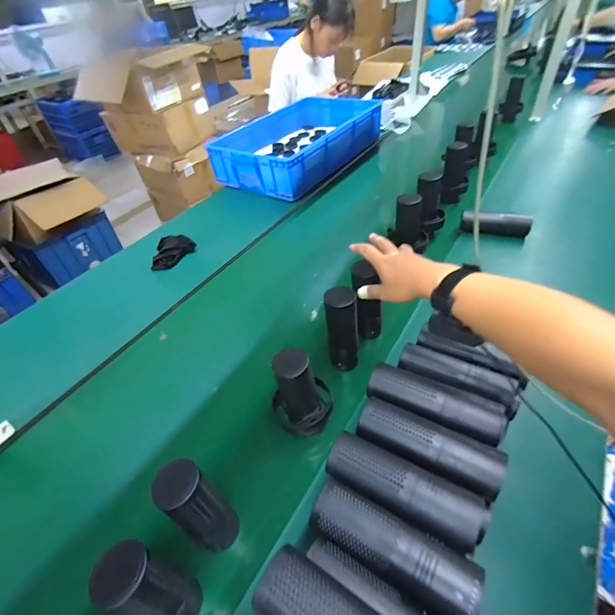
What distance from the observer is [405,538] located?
1.082 feet

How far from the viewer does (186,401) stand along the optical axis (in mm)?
819

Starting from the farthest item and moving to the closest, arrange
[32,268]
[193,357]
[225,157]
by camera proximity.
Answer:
[32,268], [225,157], [193,357]

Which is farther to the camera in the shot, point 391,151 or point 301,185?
point 391,151

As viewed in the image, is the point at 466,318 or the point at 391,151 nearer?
the point at 466,318

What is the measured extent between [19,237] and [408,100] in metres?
2.250

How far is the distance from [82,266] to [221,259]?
5.563 ft

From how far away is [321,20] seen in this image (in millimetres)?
1502

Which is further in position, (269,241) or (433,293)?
(269,241)

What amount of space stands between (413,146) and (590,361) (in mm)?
1893

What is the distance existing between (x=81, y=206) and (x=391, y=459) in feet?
7.574

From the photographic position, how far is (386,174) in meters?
1.660

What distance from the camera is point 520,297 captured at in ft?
1.140

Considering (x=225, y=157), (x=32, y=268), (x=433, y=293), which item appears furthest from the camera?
(x=32, y=268)

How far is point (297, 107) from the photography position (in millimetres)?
1508

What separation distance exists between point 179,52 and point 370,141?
1414 millimetres

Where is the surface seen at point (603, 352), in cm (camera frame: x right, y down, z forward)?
(25.2, 3.9, 29.1)

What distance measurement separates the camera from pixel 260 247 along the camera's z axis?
105.0cm

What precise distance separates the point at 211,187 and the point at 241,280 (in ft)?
4.611

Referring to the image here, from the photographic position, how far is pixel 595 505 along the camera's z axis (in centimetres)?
48.5

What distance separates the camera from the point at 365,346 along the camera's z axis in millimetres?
728

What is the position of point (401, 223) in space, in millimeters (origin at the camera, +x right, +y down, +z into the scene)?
(228, -204, 830)

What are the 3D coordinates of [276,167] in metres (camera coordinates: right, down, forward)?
(-0.101, -0.448, 1.099)
